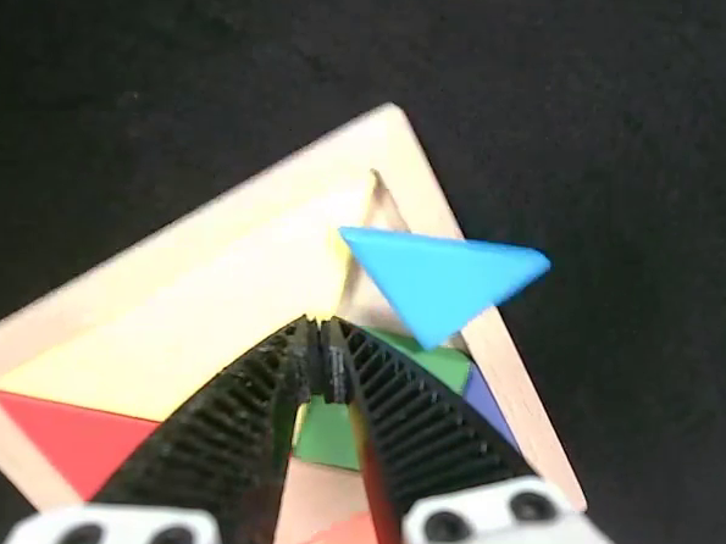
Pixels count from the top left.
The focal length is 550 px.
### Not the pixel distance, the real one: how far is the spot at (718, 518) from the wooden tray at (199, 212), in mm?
187 mm

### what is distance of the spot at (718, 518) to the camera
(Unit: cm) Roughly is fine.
18 cm

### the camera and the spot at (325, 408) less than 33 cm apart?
Yes

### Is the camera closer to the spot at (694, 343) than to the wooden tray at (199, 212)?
No

